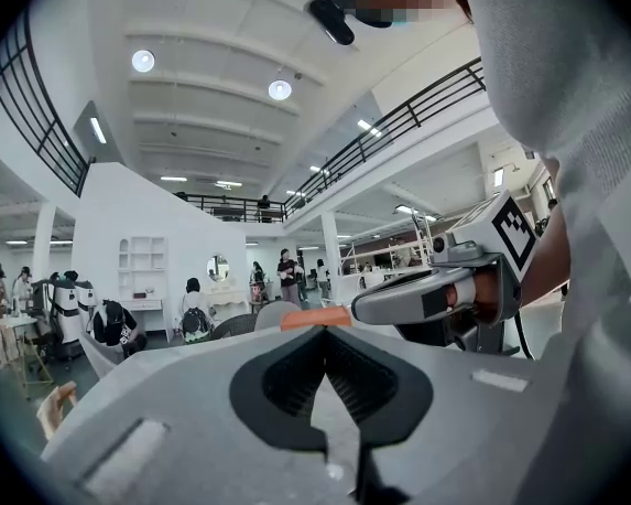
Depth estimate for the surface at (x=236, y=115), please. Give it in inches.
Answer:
167 in.
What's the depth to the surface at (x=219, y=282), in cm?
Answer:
322 cm.
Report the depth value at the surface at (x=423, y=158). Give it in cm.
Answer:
204 cm.
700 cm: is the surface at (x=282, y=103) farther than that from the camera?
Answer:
No.
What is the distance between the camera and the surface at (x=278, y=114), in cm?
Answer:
455 cm.
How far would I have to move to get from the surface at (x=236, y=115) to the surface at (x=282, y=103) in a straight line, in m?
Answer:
1.62 m.
